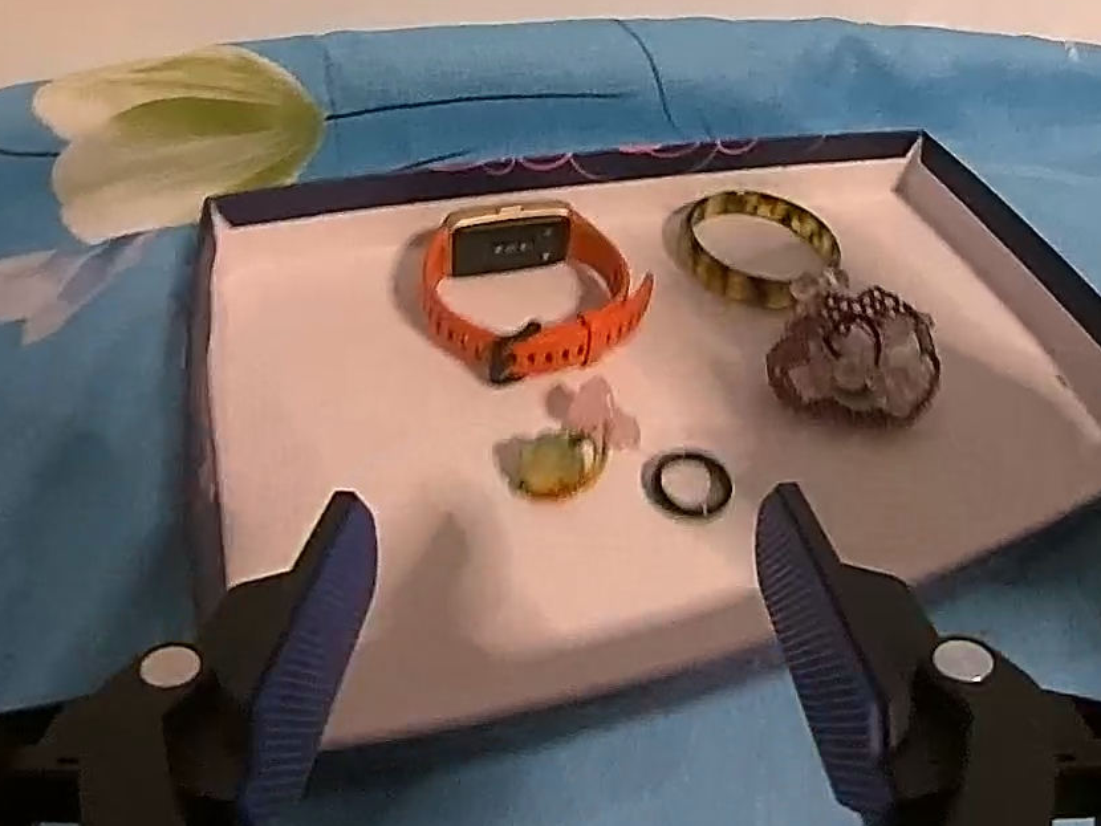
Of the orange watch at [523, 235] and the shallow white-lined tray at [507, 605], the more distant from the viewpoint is the orange watch.
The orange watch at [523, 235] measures 7 cm across.
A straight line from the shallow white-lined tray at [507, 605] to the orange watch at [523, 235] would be 13 cm long.
